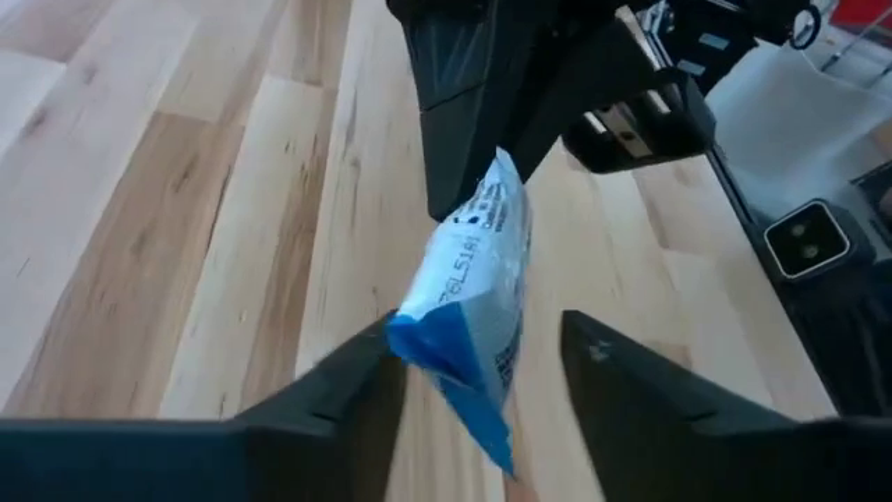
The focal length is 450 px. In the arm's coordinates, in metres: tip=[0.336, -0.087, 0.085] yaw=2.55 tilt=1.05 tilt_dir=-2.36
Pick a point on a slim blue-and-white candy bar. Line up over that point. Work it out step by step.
Slim blue-and-white candy bar: pixel (475, 285)
Going straight down, the gripper lands at: (490, 333)
Error right in the picture ≈ -0.014 m
Error up in the picture ≈ -0.006 m (measured in the arm's xy plane; from this camera angle, the point appears above the landing spot)
Picture right, in the arm's axes = (cos(yaw), sin(yaw)) = (cos(2.55), sin(2.55)) = (-0.830, 0.558)
Picture up, in the arm's axes = (-sin(yaw), cos(yaw)) = (-0.558, -0.830)
Move = error right × picture right + error up × picture up = -0.014 × (-0.830, 0.558) + (-0.006) × (-0.558, -0.830) = (0.015, -0.003) m
Goal = tip + move = (0.336, -0.087) + (0.015, -0.003) = (0.351, -0.090) m
Length of the move = √(0.015² + (-0.003)²) = 0.015 m
Lined up to begin with (within 0.02 m)? 0.015 < 0.02, so yes
